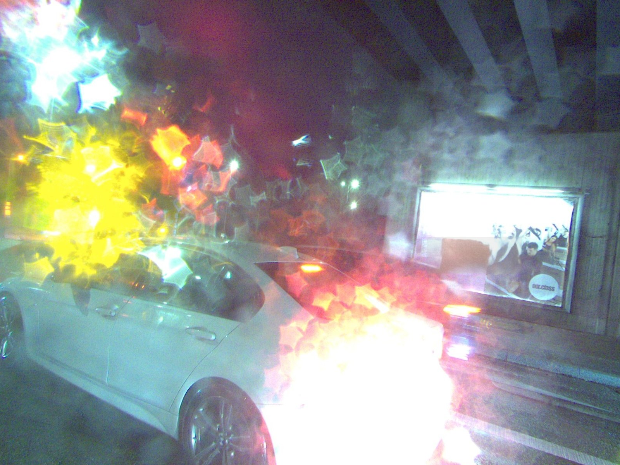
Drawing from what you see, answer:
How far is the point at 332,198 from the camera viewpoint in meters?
36.6

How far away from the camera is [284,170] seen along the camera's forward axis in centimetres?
2762

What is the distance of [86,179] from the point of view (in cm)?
1228

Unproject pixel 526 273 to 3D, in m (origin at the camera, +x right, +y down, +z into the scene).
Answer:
(5.35, 0.99, 9.53)

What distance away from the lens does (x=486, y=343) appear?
972cm

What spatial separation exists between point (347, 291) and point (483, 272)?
801 centimetres

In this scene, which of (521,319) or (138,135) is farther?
(138,135)

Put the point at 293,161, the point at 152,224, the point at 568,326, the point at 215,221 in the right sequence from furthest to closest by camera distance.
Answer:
the point at 215,221
the point at 293,161
the point at 152,224
the point at 568,326

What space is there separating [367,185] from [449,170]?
2573cm

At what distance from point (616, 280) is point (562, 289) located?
108 centimetres

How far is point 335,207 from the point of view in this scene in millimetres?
37973

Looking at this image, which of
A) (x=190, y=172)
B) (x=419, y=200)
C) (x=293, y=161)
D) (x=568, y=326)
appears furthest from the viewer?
(x=293, y=161)

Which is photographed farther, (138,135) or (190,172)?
(138,135)

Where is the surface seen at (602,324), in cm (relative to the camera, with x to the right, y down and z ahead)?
(674, 205, 889)

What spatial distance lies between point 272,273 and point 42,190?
1221 cm

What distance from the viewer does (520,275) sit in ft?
31.6

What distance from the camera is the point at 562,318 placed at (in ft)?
30.2

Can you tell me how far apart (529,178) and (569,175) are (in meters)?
0.84

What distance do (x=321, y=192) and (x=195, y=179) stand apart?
2506cm

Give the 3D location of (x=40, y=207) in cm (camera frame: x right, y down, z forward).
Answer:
(-836, -74, 1171)

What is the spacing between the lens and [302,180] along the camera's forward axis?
96.1ft

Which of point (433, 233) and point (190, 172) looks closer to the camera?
point (433, 233)

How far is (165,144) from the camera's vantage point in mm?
63180
